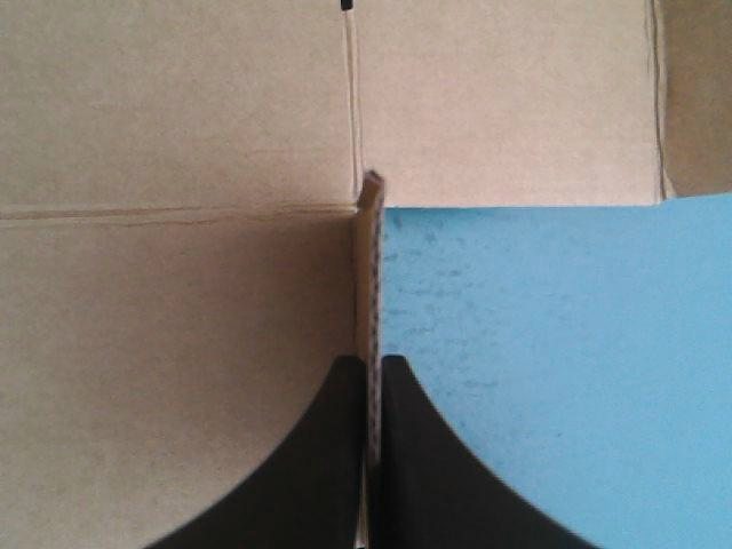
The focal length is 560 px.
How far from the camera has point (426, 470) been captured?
7.7cm

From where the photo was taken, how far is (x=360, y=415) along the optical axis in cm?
9.7

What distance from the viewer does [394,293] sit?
0.226 m

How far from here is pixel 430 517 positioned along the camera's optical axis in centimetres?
6.5

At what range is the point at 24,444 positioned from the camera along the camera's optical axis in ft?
0.617

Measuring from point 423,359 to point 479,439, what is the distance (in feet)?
0.144

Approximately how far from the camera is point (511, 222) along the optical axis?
0.240m

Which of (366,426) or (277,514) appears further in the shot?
(366,426)

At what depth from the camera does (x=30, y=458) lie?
0.619ft

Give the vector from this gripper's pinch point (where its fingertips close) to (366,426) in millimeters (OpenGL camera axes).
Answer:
(-1, -1, 18)

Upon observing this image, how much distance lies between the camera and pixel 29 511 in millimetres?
189

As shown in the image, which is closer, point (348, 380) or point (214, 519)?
point (214, 519)

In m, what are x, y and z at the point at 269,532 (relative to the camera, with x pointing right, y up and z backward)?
(-0.010, -0.031, -0.061)

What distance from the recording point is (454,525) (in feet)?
0.208

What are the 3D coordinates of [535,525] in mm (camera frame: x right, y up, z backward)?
(19, -31, -64)

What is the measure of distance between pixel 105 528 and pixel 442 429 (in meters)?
0.160

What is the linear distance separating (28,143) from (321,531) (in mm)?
175

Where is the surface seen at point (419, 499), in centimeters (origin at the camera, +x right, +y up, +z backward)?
(0.7, -3.1, -7.0)

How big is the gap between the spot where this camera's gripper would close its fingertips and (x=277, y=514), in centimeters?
5.8

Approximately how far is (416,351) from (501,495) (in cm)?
15.9
